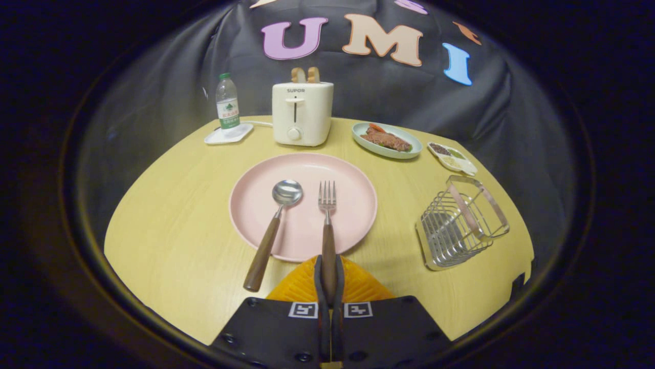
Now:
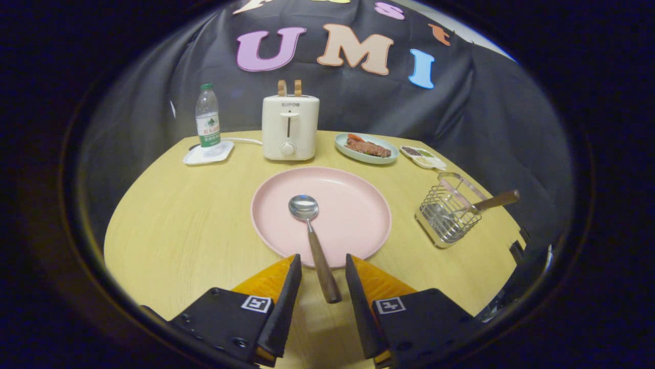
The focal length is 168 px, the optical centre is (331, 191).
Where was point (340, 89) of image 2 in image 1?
[369, 78]
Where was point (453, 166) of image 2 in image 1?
[484, 173]
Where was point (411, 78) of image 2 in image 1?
[447, 72]
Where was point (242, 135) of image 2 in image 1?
[263, 118]
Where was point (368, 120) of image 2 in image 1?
[400, 112]
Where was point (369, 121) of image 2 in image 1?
[401, 113]
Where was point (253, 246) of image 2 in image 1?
[229, 222]
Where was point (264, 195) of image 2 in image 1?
[254, 177]
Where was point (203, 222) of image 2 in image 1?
[201, 195]
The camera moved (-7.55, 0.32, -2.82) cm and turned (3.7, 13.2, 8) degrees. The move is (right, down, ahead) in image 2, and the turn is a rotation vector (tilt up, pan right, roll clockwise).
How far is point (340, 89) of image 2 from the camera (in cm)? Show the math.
In image 1: (369, 78)
Lens distortion: too large to triangulate
Depth by eye: about 58.3 cm
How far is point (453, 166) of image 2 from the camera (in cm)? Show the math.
In image 1: (484, 173)
Lens distortion: too large to triangulate
Depth by eye: about 56.9 cm
